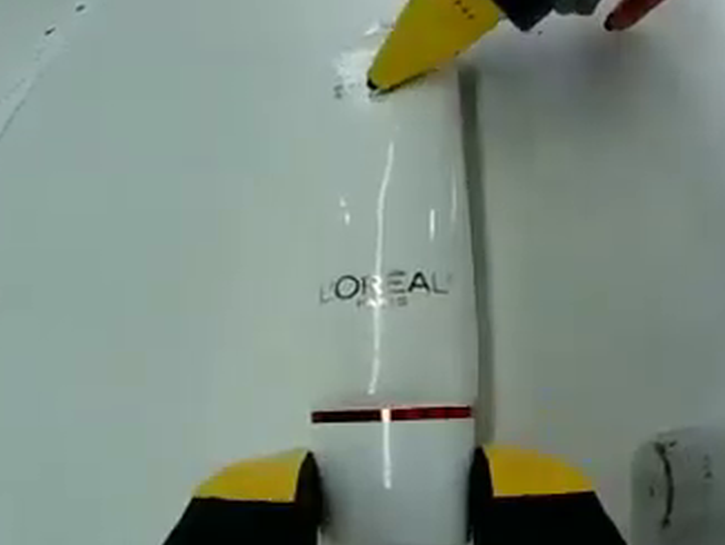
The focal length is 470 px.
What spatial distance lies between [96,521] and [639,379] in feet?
0.618

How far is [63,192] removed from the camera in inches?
7.86

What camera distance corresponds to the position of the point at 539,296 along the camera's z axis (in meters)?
0.146

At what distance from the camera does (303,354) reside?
14.9 centimetres

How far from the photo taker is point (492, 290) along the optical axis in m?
0.150

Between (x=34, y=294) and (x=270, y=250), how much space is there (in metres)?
0.116

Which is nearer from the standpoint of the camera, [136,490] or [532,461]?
[532,461]

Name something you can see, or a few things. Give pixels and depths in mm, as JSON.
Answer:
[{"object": "white bottle", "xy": [399, 321], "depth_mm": 116}, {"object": "table", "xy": [94, 343], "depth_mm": 160}]

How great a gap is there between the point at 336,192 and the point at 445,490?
9.0cm

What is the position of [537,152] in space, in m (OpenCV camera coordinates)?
(0.069, -0.047, 0.172)

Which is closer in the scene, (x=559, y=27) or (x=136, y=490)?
(x=136, y=490)

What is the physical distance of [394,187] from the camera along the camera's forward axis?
0.138 metres

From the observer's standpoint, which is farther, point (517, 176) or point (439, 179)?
point (517, 176)

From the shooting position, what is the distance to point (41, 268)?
0.180 m

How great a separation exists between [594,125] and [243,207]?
150mm

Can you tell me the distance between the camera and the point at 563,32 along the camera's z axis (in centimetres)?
20.5

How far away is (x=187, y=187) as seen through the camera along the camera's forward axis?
0.187 meters

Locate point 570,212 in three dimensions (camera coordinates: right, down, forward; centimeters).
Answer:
(7.6, -2.1, 15.8)
